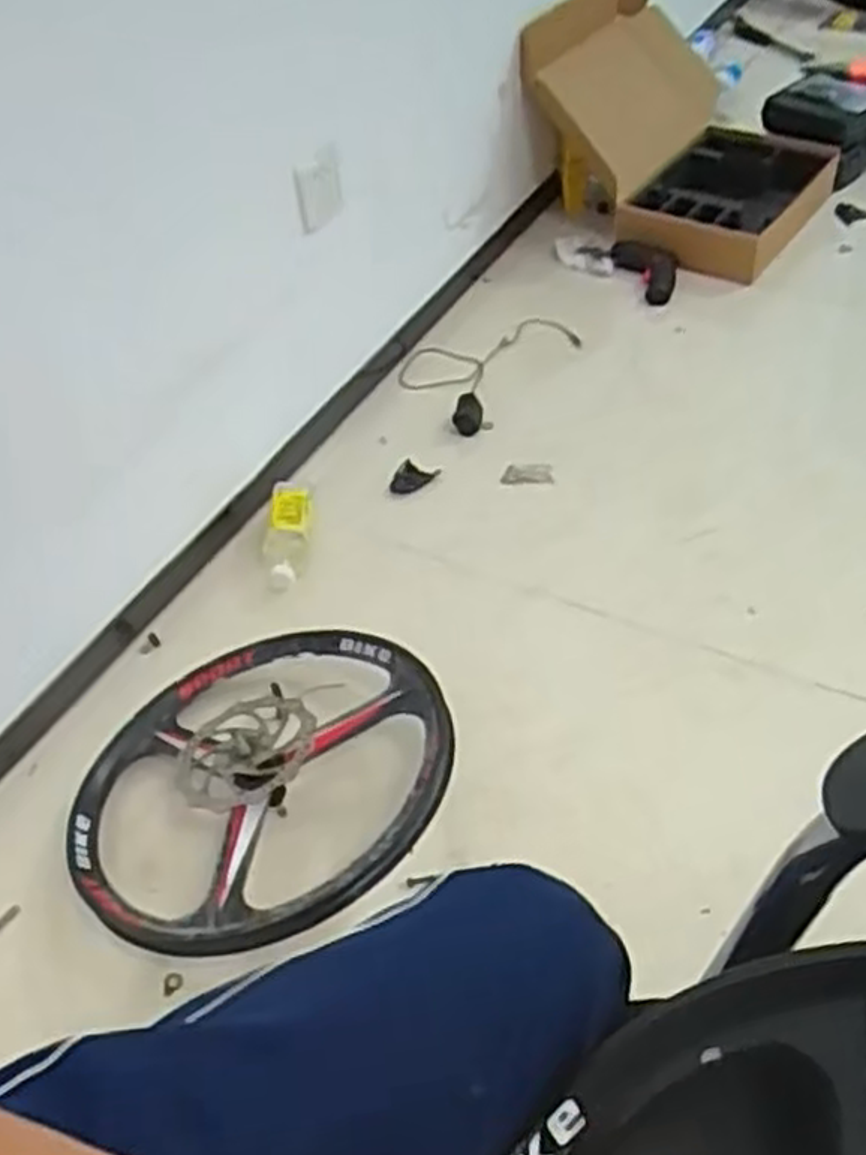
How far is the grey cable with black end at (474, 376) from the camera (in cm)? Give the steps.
Opposite edges: (455, 432), (574, 331)
Actual span: about 24.9 cm
Span in pixels = sqrt((574 - 455)^2 + (432 - 331)^2) = 156 px
Focal length: about 1070 px
Distance = focal length * actual span / span in pixels = 1070 * 24.9 / 156 = 170.8 cm
